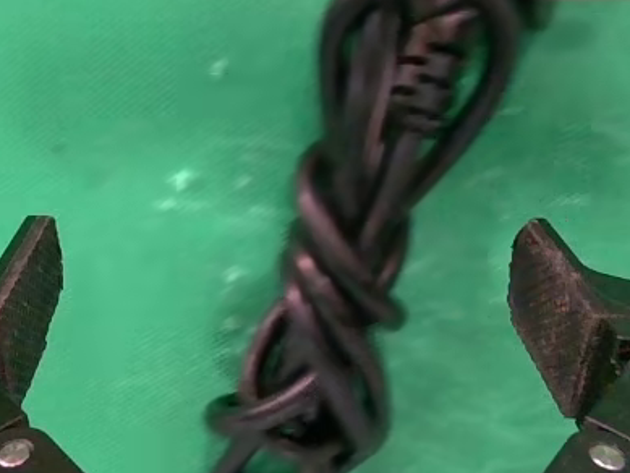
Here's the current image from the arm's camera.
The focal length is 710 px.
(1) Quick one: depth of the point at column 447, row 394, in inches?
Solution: roughly 8.1 in
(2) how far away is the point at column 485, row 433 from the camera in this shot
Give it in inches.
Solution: roughly 8.2 in
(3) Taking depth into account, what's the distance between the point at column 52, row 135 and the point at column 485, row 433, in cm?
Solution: roughly 14.8 cm
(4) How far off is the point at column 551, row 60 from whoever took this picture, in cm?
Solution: roughly 17.8 cm
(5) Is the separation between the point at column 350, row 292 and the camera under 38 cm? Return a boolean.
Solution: true
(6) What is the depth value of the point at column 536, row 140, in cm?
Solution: roughly 18.4 cm
